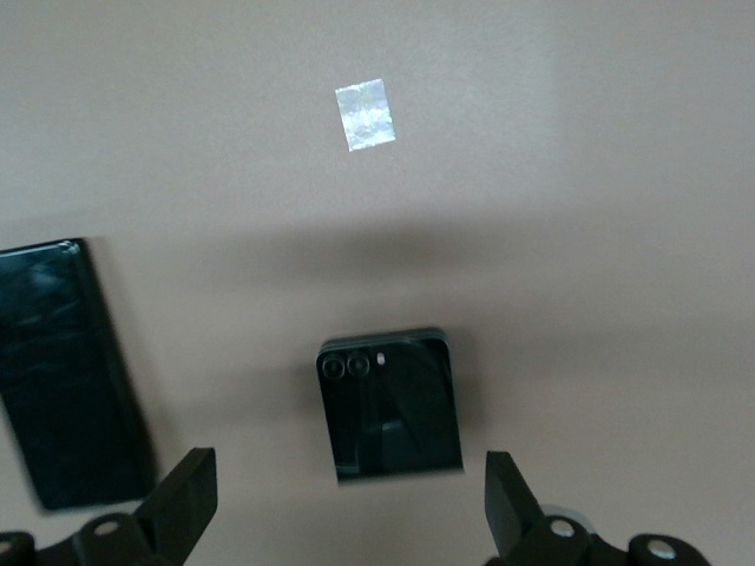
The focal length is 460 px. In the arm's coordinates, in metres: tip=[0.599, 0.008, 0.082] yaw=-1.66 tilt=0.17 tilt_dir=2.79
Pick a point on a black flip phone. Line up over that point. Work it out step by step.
Black flip phone: pixel (391, 406)
Going straight down, the gripper lands at: (367, 373)
Offset right in the image ≈ 0.012 m
Offset up in the image ≈ -0.018 m
Image right, in the arm's axes = (cos(yaw), sin(yaw)) = (cos(-1.66), sin(-1.66)) = (-0.089, -0.996)
Image up, in the arm's axes = (-sin(yaw), cos(yaw)) = (0.996, -0.089)
Move = offset right × image right + offset up × image up = 0.012 × (-0.089, -0.996) + (-0.018) × (0.996, -0.089) = (-0.019, -0.010) m
New position = tip + move = (0.599, 0.008) + (-0.019, -0.010) = (0.580, -0.002) m
Distance to move = √((-0.019)² + (-0.010)²) = 0.021 m
Lined up before the move (within 0.02 m)? 0.021 ≥ 0.02, so no
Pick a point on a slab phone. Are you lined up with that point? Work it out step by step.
Slab phone: pixel (69, 368)
Going straight down, the gripper lands at: (367, 373)
Offset right in the image ≈ -0.167 m
Offset up in the image ≈ -0.002 m
Image right, in the arm's axes = (cos(yaw), sin(yaw)) = (cos(-1.66), sin(-1.66)) = (-0.089, -0.996)
Image up, in the arm's axes = (-sin(yaw), cos(yaw)) = (0.996, -0.089)
Move = offset right × image right + offset up × image up = -0.167 × (-0.089, -0.996) + (-0.002) × (0.996, -0.089) = (0.013, 0.167) m
New position = tip + move = (0.599, 0.008) + (0.013, 0.167) = (0.612, 0.175) m
Distance to move = √(0.013² + 0.167²) = 0.168 m
Lined up (within 0.02 m)? 0.168 ≥ 0.02, so no
